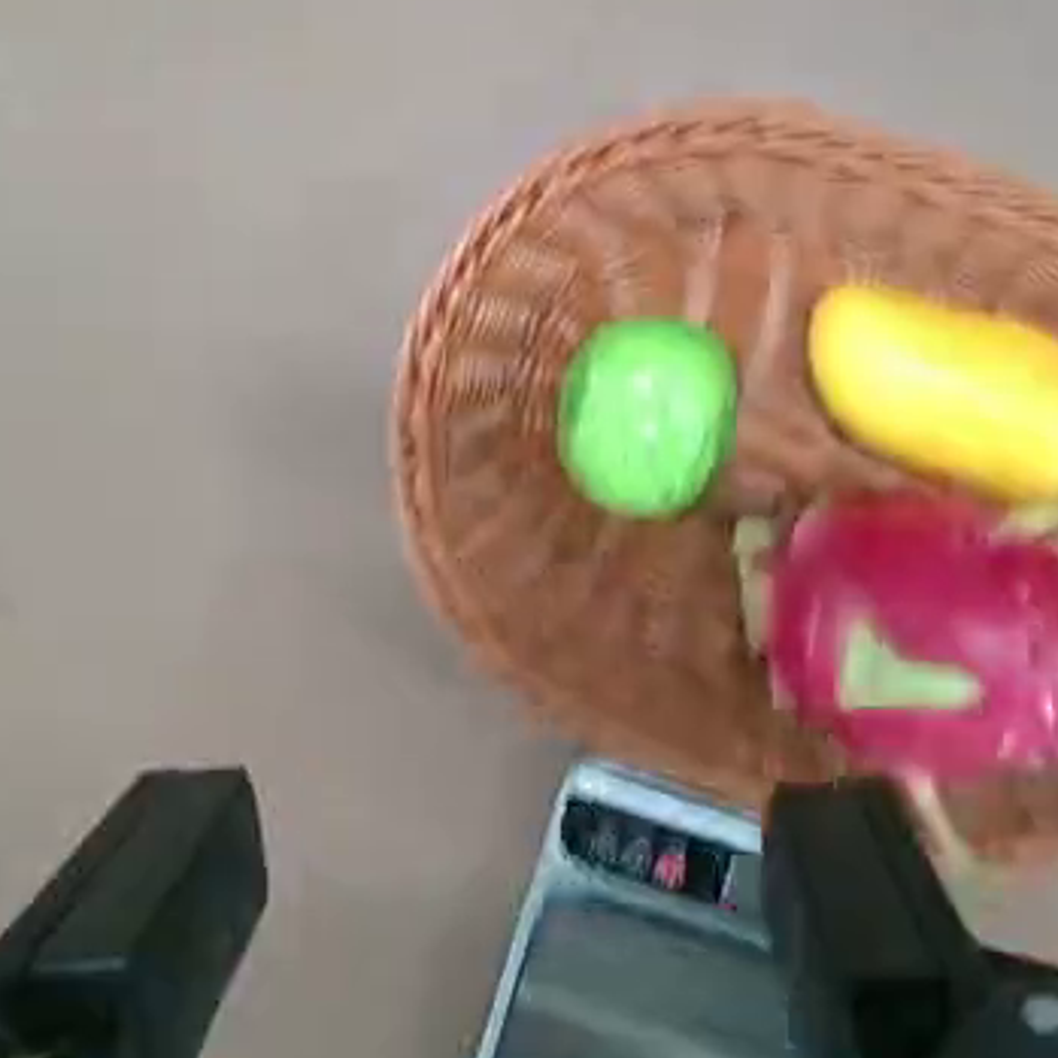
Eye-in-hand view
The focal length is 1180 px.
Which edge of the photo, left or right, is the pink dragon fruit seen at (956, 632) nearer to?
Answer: right
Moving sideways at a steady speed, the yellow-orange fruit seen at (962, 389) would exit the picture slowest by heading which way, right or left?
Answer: left
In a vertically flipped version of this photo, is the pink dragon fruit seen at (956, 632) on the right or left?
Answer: right
